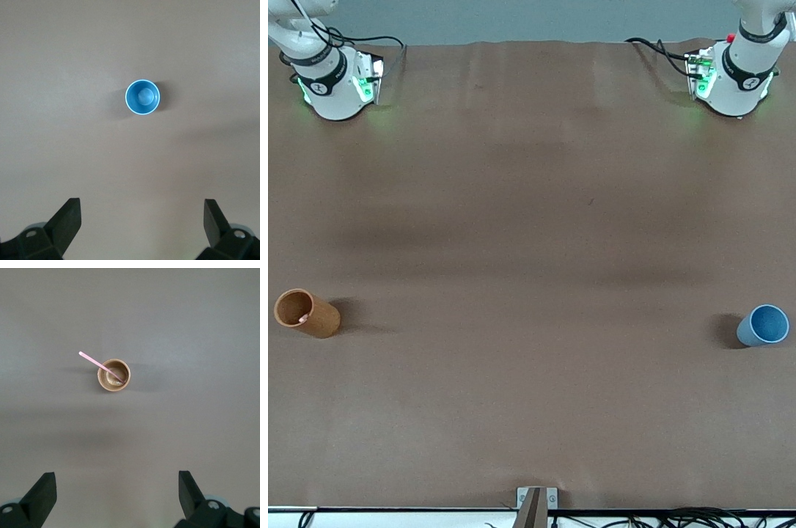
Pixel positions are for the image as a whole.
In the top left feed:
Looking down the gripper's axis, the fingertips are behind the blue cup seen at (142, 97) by 41.3 cm.
